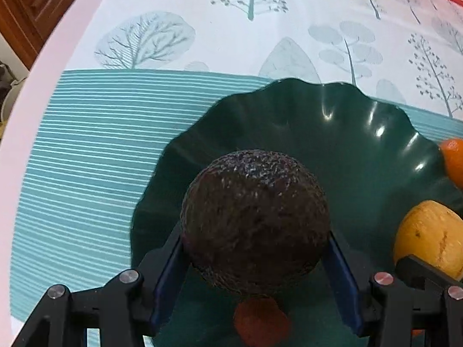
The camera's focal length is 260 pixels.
Does the dark green scalloped plate or the orange sit farther from the camera? Reply in plain English.

The dark green scalloped plate is the farther one.

Does the dull red lychee-like fruit or the dark bumpy avocado sit farther from the camera? Reply in plain English.

The dull red lychee-like fruit is the farther one.

Estimate the dark bumpy avocado's real width, not how big it looks in the image. A rough figure will do. Reply in plain English.

About 6 cm across.

